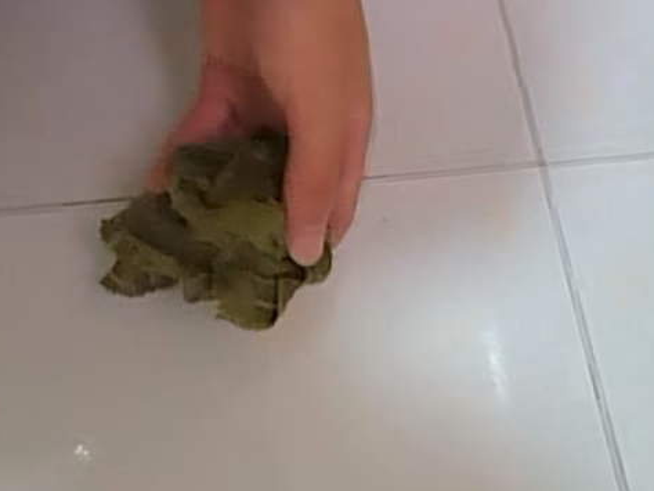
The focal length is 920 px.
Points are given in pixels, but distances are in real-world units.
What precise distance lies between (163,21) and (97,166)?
0.085m

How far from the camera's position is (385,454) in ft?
1.339

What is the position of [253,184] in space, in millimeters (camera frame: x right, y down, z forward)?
(-28, -23, 344)

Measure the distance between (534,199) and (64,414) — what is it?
0.240 m

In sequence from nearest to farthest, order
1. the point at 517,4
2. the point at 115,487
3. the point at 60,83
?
the point at 115,487 < the point at 60,83 < the point at 517,4

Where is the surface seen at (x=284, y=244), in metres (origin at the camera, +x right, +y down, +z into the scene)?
(-0.017, -0.001, 0.352)

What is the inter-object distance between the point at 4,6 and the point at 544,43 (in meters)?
0.275

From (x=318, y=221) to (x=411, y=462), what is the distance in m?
0.124

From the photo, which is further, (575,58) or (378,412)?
(575,58)

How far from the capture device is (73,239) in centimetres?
41.8

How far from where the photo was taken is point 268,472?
16.01 inches

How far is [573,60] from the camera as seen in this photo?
481 mm

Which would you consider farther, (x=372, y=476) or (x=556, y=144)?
(x=556, y=144)

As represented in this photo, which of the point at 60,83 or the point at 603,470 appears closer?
the point at 603,470

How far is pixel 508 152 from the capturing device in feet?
1.488

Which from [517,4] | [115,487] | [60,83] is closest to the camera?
[115,487]

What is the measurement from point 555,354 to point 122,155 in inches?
8.70

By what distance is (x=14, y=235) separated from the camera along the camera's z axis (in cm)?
41.3

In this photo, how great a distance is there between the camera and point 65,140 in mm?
433

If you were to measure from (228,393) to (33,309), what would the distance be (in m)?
0.096

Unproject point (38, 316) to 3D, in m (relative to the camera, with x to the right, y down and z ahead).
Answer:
(-0.130, 0.032, 0.406)

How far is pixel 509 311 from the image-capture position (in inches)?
16.69

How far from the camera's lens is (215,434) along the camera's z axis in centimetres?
41.0
